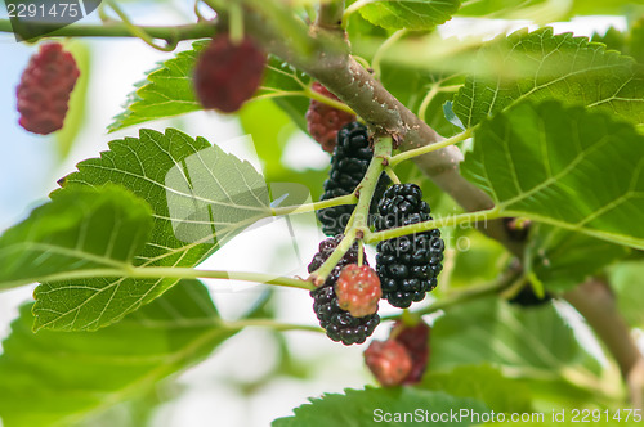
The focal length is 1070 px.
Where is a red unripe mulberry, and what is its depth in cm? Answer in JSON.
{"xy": [47, 89], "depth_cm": 20.3}
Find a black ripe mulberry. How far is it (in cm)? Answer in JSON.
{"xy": [407, 251], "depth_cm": 20.2}
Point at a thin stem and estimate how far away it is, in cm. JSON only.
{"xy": [217, 274], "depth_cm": 18.9}
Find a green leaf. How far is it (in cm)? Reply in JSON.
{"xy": [180, 221], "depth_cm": 20.5}
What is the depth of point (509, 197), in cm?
20.3
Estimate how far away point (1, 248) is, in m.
0.17
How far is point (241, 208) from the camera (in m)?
0.21
